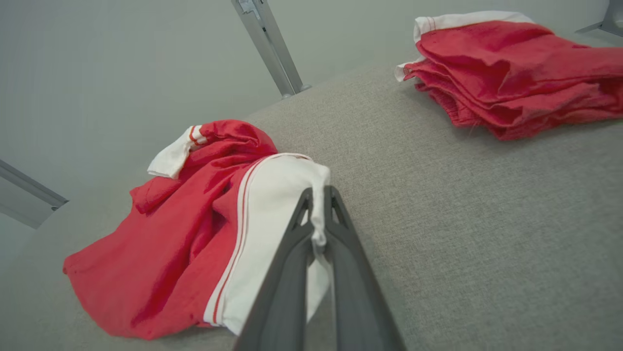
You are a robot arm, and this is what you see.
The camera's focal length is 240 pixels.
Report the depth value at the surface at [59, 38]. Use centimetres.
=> Approximately 55.0 cm.
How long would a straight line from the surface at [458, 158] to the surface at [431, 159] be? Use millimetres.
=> Approximately 21 mm.
